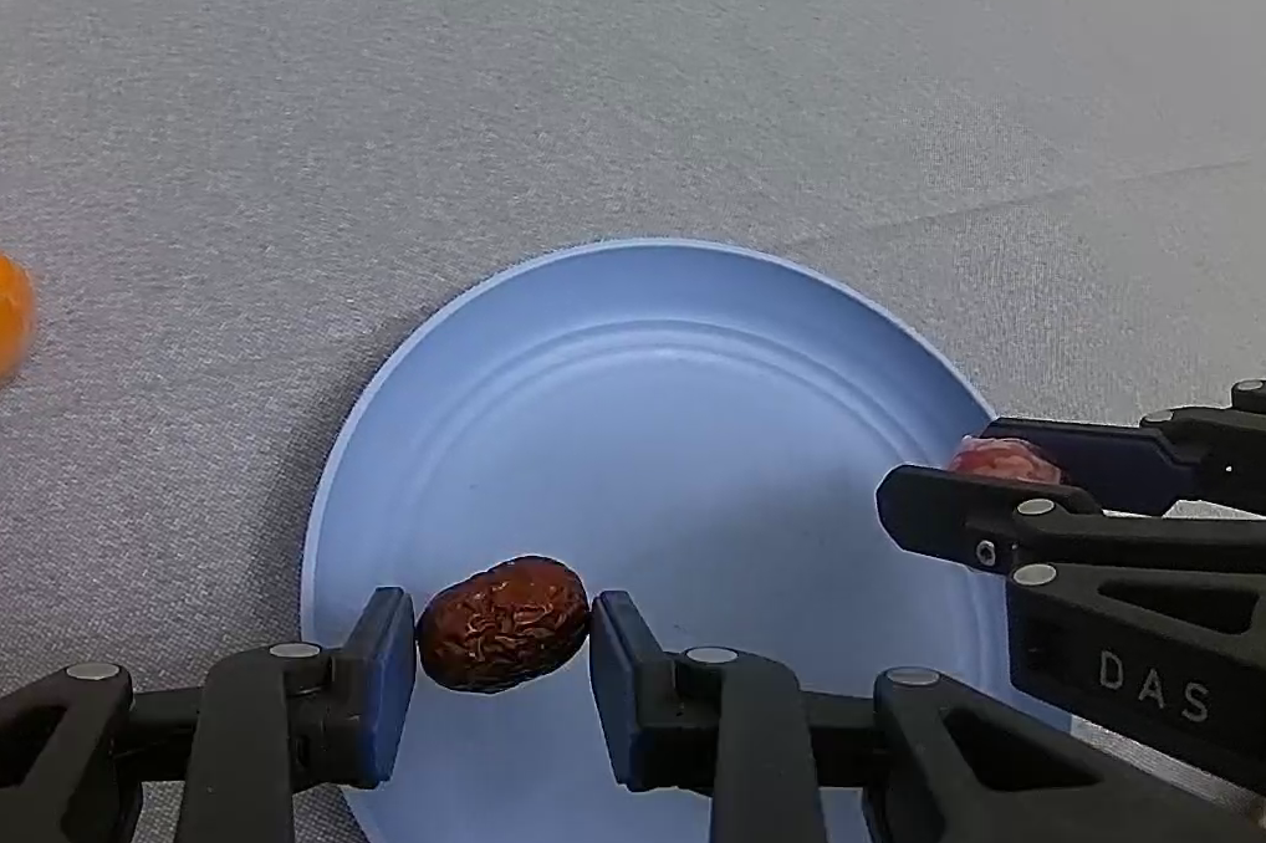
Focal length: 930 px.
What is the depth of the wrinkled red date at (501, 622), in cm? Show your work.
Physical span ≈ 2.0 cm
Endpoints: (480, 573), (526, 682)
Span in pixels = √((526 − 480)² + (682 − 573)²) = 118 px
Depth = focal length × physical span ÷ span in pixels = 930 × 2.0 ÷ 118 = 15.8 cm
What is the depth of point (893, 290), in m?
0.29
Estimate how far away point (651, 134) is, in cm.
30.8
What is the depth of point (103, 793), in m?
0.08
